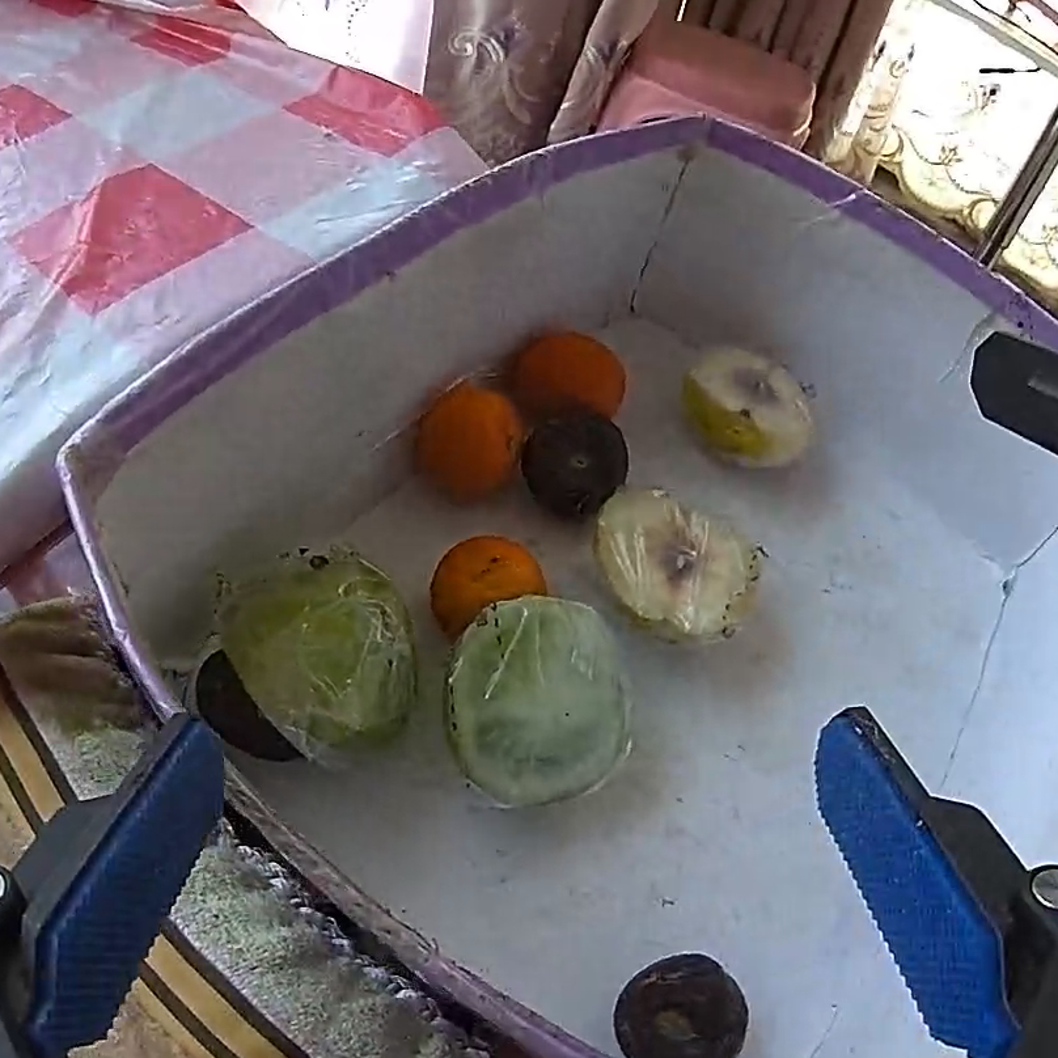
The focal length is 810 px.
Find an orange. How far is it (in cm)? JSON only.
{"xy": [477, 575], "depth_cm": 25.1}
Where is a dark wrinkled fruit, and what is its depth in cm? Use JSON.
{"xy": [681, 1018], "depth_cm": 18.4}
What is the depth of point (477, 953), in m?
0.21
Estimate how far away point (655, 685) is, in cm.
27.3
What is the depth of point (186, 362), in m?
0.17
